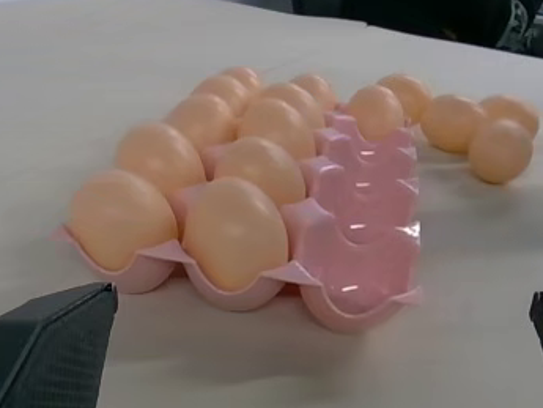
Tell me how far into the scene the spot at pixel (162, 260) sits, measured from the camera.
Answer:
About 8.2 inches from the camera.
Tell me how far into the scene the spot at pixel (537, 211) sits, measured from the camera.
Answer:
About 12.6 inches from the camera.
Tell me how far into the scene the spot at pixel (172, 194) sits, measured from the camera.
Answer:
About 9.0 inches from the camera.
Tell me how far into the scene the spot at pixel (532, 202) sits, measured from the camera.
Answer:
About 13.0 inches from the camera.
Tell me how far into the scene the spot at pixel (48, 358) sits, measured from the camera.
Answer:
About 2.8 inches from the camera.
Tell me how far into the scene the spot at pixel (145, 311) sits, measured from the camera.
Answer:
About 8.4 inches from the camera.
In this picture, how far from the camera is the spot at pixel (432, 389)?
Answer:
It's 7.4 inches away.
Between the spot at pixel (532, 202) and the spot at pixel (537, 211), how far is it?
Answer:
I get 0.4 inches.
